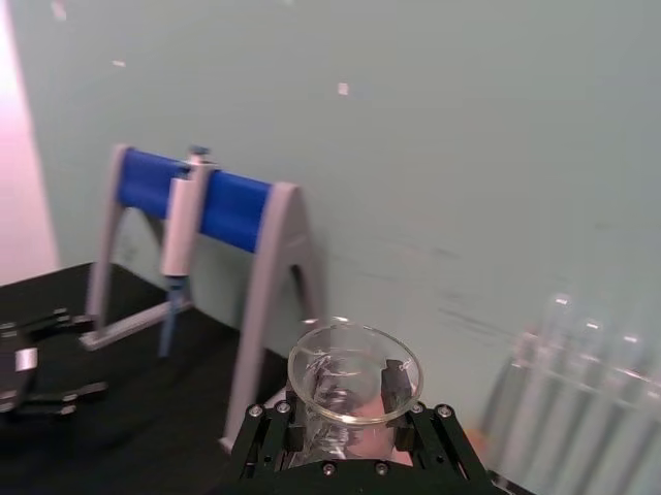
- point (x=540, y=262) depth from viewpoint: 0.341 metres
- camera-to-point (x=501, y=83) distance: 0.323 metres
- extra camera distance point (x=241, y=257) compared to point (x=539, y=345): 0.255 metres
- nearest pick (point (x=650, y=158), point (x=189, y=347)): point (x=650, y=158)
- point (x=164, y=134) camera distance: 0.612 metres
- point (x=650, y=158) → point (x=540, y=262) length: 0.106 metres
